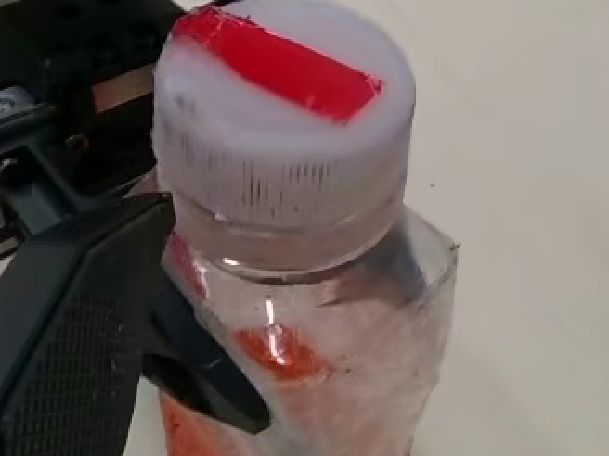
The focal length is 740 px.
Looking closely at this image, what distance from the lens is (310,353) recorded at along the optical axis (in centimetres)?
12.7

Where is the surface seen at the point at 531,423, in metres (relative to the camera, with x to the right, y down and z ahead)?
(0.095, 0.081, 0.309)

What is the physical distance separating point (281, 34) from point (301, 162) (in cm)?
2.9

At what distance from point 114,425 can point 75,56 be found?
0.098 m

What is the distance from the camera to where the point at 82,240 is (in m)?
0.081

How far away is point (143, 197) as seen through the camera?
0.097m

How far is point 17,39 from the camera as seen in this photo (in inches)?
6.24

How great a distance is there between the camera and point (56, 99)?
0.157 meters

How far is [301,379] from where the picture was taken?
12.8cm

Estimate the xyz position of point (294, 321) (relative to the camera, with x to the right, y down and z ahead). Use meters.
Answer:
(-0.002, 0.016, 0.127)

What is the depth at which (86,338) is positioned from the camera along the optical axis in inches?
2.98

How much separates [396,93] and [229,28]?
0.107ft

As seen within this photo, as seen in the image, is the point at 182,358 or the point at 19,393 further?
the point at 182,358

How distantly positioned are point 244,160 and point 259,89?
14mm

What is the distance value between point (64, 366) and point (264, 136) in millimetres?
45

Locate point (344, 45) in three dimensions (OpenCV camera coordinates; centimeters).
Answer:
(0.7, -3.0, 11.6)

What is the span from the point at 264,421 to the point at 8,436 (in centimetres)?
7.7

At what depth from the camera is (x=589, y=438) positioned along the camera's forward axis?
30.5 centimetres

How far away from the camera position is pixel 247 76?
114 mm
